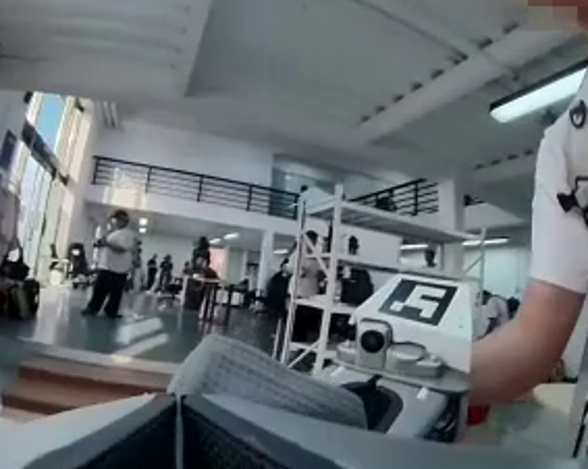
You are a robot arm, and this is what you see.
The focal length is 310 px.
camera to pixel (158, 30) distance pls
No need to be exact. Approximately 1.9 m
camera to pixel (17, 384) distance pls
No need to be exact. Approximately 1.4 m
camera to pixel (11, 131) distance pls
No need to be exact. Approximately 2.5 m
camera to pixel (352, 44) distance pls
No need to be exact. Approximately 2.1 m
camera to pixel (21, 372) distance pls
No need to be exact. Approximately 1.6 m
camera to pixel (283, 169) distance pls
No need to be exact. Approximately 6.4 m
What's the distance between pixel (283, 169) and pixel (21, 372)? No need to be exact. Approximately 5.7 m
Camera-to-pixel (40, 79) range? No need to be exact. Approximately 2.0 m
